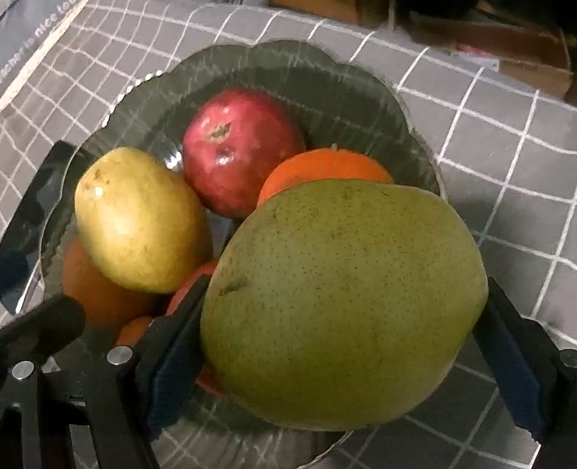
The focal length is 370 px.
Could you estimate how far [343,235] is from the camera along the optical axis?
82 mm

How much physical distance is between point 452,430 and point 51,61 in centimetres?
51.9

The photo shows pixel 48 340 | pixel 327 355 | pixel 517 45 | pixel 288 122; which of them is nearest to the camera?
pixel 327 355

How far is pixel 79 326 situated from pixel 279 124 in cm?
13.4

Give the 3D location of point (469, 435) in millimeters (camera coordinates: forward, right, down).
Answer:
(134, 75, 93)

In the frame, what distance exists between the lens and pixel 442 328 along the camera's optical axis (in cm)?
8.1

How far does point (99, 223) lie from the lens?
0.15 metres

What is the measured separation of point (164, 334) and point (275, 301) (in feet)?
0.11

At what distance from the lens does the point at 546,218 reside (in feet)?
0.50

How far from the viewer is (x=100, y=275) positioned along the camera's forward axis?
0.594ft

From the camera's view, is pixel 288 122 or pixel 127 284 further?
pixel 288 122

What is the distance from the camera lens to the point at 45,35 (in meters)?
0.37

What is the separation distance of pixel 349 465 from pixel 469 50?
0.61 meters

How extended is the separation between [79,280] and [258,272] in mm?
149

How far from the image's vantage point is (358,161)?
0.15 metres

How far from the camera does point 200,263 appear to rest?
0.18 m

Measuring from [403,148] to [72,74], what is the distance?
1.222 ft

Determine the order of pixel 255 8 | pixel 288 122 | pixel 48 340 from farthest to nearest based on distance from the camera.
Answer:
pixel 255 8 > pixel 288 122 > pixel 48 340

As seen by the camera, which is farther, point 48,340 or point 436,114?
point 436,114

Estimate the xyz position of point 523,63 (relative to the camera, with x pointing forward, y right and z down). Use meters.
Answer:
(0.415, 0.337, -0.242)

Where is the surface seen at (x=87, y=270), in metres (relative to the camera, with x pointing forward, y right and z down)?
(0.181, -0.111, 0.023)

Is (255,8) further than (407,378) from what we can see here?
Yes

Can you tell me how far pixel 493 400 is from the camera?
0.445 feet
